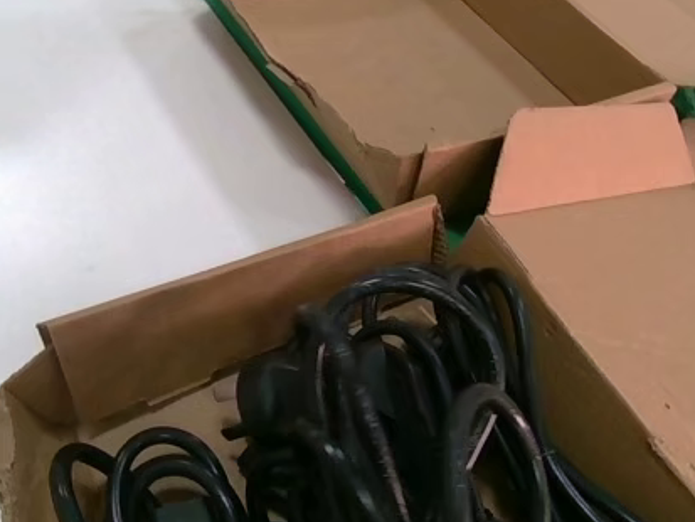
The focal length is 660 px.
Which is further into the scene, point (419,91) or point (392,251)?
Point (419,91).
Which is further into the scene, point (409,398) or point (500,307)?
Point (500,307).
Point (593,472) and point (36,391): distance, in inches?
8.8 inches.
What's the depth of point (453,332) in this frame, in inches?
9.6 inches.
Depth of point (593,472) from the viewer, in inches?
10.7 inches.
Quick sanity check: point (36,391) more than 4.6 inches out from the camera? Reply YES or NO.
YES.
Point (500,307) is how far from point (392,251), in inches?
2.2 inches.
